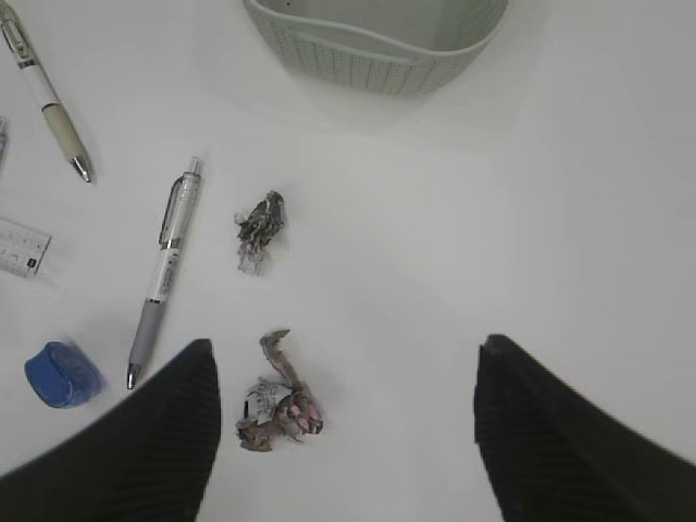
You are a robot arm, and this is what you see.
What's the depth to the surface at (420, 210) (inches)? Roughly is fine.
It's about 14 in away.
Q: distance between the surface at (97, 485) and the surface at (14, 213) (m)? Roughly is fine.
Estimated: 0.34 m.
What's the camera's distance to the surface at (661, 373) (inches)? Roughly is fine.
14 in.
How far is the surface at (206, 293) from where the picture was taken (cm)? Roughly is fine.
Estimated at 34 cm.
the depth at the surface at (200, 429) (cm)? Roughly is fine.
Looks like 10 cm.
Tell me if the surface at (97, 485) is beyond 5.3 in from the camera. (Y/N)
N
